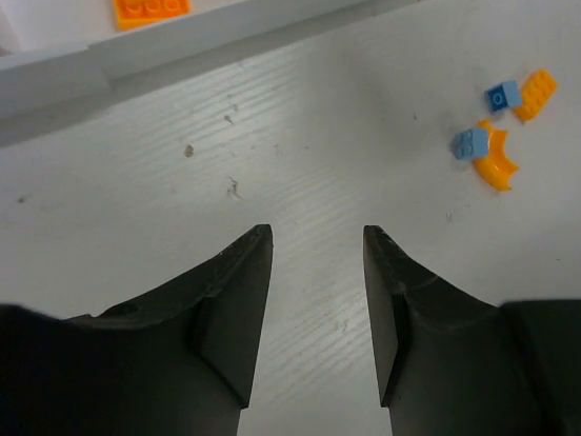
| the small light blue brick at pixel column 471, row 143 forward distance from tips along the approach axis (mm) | 83 |
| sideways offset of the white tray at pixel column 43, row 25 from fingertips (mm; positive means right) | -123 |
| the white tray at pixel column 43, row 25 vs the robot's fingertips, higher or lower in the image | higher |
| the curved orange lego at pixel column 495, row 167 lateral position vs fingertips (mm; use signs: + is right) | +97 |
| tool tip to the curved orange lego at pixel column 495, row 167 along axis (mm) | 78 |
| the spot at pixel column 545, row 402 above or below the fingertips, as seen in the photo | below |
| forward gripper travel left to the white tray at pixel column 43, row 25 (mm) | 86 |
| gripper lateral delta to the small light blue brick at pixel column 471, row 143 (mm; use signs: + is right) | +80 |
